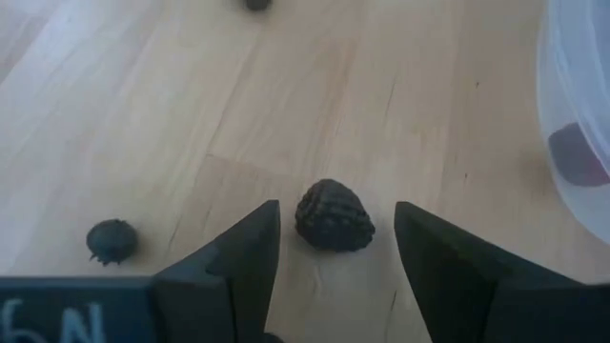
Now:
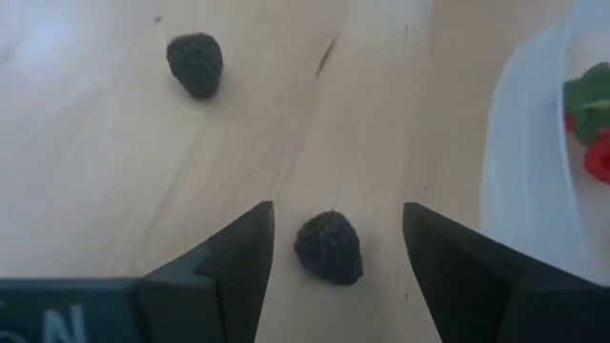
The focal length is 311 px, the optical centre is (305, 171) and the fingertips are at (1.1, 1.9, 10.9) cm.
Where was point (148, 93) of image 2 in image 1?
[206, 9]
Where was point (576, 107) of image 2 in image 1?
out of view
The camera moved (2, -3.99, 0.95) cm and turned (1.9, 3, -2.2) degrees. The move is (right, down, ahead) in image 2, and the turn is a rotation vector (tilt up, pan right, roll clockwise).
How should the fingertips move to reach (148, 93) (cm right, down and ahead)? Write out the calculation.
In image 1: (206, 9)
Lens distortion: small
Corrected for the turn = (206, 9) rotated by (-1.9, -3, 2.2) degrees = (196, 15)
Parallax in y = 15 - 93 = -78 px
Pixels from centre = 15 - 171 = -156 px
Depth = (focal length * move down - pixels from centre * move ahead) / parallax = (311 * (-3.99) - (-156) * 0.95) / (-78) = (-1240.89 - (-148.2)) / (-78) = -1092.69 / (-78) = 14.0 cm
Right of the camera = (x - centre x) * depth / focal length = (148 - 305) * 14.0 / 311 = -7.1 cm
Down from the camera = (y - centre y) * depth / focal length = (93 - 171) * 14.0 / 311 = -3.5 cm
Offset = (right, down, depth) - fingertips = (-7.1, -3.5, 14.0) - (1.1, 1.9, 10.9) = (-8.2, -5.4, 3.1) cm
Is that point where the fingertips would close? no
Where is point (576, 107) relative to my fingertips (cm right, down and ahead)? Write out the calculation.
In image 1: out of view, so can't triangulate
Depth ~ 14.4 cm
Right of the camera ~ 12.7 cm
Down from the camera ~ -3.0 cm
Offset = (right, down, depth) - fingertips = (12.7, -3.0, 14.4) - (1.1, 1.9, 10.9) = (11.6, -4.9, 3.5) cm
Is that point where the fingertips would close? no
